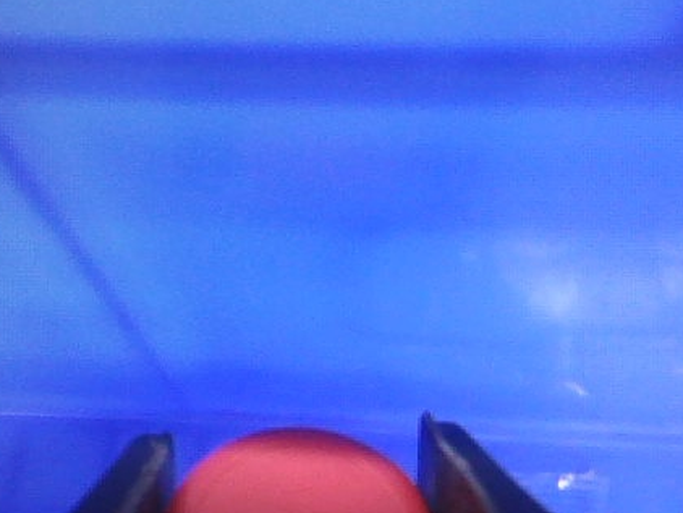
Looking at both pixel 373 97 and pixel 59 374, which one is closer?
pixel 373 97

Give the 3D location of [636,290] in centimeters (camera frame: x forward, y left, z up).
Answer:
(12.6, -4.5, -0.5)

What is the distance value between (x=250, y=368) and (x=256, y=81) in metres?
0.090

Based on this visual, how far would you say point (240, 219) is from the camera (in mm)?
111

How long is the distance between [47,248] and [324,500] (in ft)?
0.191

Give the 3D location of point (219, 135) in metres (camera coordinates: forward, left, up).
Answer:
(0.095, 0.015, 0.014)

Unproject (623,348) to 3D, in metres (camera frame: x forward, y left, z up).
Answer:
(0.146, -0.050, -0.016)

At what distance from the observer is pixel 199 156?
3.87 inches

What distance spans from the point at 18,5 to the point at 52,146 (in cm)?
2.4

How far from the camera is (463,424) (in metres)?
0.188

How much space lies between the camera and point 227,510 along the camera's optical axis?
10.0 centimetres

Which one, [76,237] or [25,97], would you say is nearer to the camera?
[25,97]

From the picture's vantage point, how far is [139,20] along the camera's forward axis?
78 mm

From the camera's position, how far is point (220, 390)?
178 millimetres

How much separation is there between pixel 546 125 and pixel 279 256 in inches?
1.82

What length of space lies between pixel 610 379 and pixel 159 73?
0.369ft

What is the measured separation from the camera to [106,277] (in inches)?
5.11

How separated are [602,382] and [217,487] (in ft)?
0.297

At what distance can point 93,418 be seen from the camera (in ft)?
0.629

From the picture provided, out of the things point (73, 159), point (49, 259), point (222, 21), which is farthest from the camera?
point (49, 259)

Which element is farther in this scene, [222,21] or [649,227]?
[649,227]

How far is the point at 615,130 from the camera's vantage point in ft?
0.299

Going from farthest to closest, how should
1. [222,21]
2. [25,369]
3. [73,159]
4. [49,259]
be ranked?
[25,369], [49,259], [73,159], [222,21]
